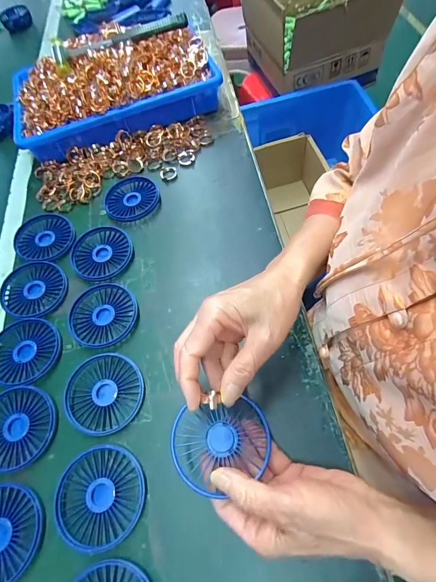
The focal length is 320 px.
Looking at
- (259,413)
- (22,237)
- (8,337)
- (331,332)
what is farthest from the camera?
(22,237)

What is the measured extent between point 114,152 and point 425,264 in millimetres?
519

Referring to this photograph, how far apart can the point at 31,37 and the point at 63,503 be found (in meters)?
1.22

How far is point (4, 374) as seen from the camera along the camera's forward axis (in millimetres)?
390

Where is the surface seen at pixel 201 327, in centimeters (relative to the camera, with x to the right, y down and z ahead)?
(-1.4, 3.0, 26.4)

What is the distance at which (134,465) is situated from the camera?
1.096 feet

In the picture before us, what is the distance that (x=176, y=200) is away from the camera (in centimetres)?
50.9

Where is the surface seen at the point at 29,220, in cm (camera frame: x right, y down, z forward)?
(-29.0, -10.8, 49.4)

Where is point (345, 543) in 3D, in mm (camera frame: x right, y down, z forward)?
(87, 172, 220)

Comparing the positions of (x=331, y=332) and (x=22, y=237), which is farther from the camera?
(x=22, y=237)

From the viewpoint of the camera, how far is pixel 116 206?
50.3 cm

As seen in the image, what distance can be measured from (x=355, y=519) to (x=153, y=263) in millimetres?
357

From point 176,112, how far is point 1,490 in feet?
1.96

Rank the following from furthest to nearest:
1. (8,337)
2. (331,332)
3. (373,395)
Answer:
(8,337)
(331,332)
(373,395)

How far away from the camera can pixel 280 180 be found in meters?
0.95

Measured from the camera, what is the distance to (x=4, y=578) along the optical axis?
0.968 ft

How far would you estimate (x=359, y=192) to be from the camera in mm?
285

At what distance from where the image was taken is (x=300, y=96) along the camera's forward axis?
0.84m

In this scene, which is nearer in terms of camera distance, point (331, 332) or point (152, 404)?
point (331, 332)

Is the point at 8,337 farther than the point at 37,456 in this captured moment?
Yes

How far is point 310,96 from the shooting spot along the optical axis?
0.84 metres

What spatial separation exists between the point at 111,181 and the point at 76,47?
25.0cm

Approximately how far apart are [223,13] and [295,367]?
54.83 inches
